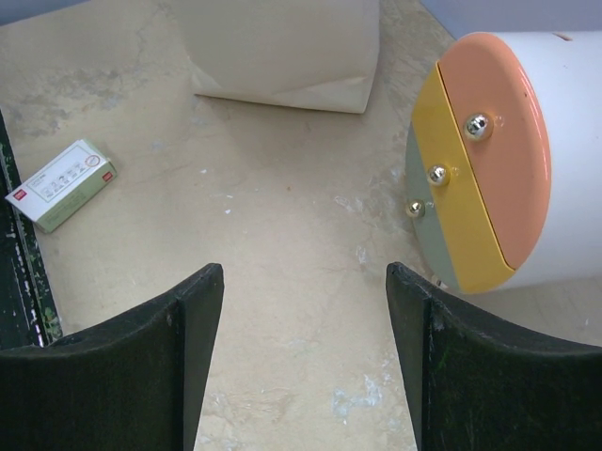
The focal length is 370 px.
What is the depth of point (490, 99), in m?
0.287
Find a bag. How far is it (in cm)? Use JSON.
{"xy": [302, 54], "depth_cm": 45.4}
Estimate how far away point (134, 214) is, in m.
0.481
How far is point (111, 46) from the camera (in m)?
0.593
